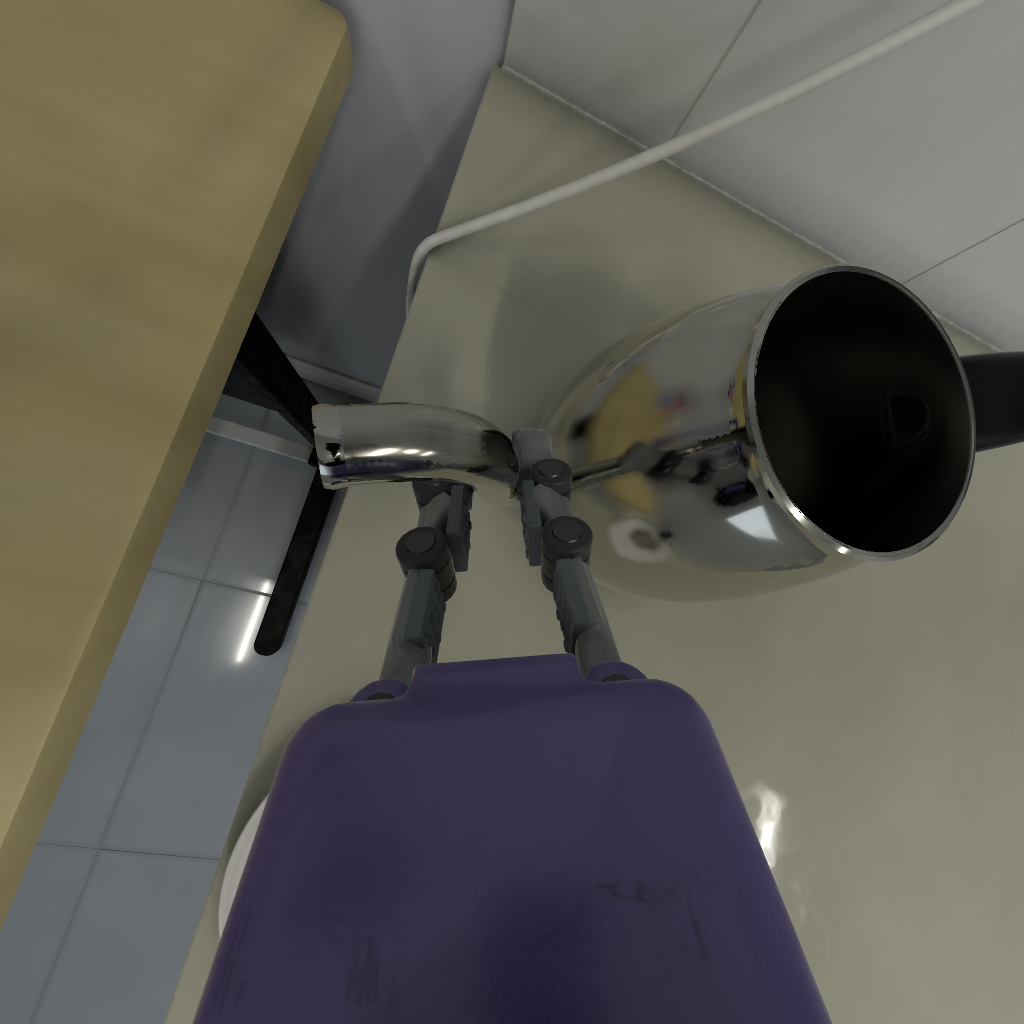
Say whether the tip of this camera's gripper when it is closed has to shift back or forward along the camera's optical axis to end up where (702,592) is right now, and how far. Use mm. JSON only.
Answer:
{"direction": "forward", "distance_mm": 24}

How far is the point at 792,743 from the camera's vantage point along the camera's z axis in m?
0.294

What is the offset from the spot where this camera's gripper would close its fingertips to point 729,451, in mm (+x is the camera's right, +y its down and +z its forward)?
(69, -5, -19)

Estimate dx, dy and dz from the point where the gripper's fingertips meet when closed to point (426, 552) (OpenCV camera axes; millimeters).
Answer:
(-15, 22, -36)

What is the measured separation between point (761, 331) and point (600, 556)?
10.0cm

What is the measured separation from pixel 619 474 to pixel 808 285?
8.6 centimetres

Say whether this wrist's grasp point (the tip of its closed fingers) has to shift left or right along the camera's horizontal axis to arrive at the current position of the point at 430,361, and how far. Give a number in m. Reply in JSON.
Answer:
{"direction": "left", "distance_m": 0.047}

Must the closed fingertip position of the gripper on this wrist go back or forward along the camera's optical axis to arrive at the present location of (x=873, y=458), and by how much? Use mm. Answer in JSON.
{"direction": "forward", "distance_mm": 32}

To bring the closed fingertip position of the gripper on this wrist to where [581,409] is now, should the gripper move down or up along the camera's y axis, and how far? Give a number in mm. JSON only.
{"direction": "up", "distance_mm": 31}

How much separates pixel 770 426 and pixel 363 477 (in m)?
0.234

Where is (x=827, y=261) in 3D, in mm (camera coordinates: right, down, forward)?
(282, -224, 343)

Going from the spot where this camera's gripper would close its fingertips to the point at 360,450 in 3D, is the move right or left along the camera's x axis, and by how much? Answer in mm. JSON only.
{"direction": "left", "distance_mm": 18}

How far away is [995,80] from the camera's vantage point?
8.78 inches

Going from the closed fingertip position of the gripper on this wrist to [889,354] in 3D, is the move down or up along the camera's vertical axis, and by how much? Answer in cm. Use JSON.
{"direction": "up", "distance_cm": 4.6}

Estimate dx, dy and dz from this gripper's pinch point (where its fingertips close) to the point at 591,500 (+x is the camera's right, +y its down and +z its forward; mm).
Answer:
(39, 8, 27)

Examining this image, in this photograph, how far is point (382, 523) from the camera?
9.20 inches

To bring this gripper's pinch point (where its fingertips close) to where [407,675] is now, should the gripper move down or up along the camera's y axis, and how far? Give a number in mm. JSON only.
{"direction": "down", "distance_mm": 45}

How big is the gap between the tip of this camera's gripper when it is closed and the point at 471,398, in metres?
0.140

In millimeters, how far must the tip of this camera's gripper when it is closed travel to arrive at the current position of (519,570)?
133

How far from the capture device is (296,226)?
50.2cm
